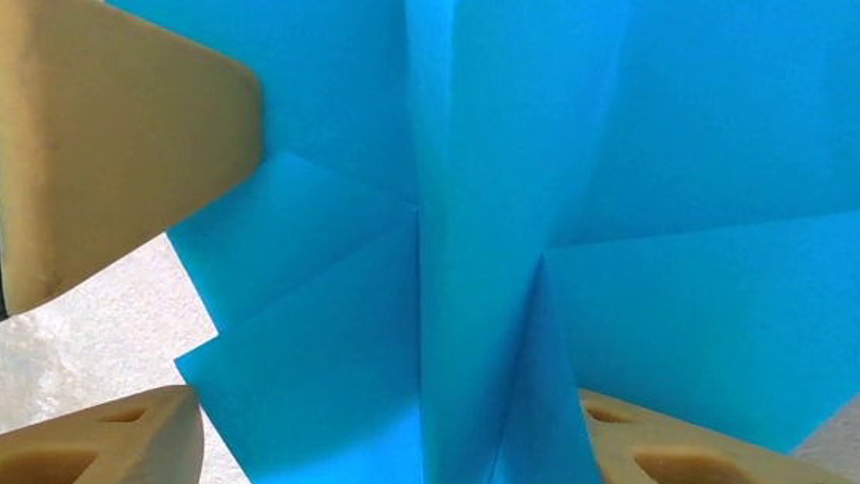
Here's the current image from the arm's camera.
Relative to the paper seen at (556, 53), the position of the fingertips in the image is lower.
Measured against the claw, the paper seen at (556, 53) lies right.
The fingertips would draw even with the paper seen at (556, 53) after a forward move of 0.9 cm.
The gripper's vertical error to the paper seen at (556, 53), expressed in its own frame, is 5.4 cm up.
